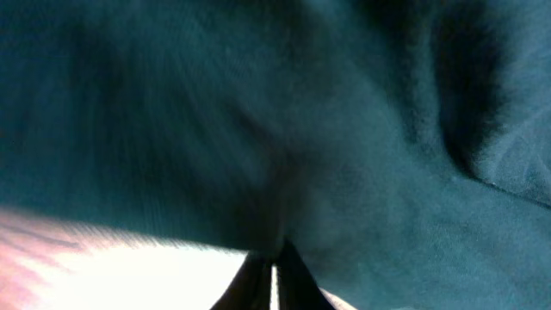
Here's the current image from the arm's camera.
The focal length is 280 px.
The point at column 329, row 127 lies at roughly 161 mm from the camera.
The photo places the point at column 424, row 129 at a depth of 159 mm.
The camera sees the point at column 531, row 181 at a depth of 152 mm.
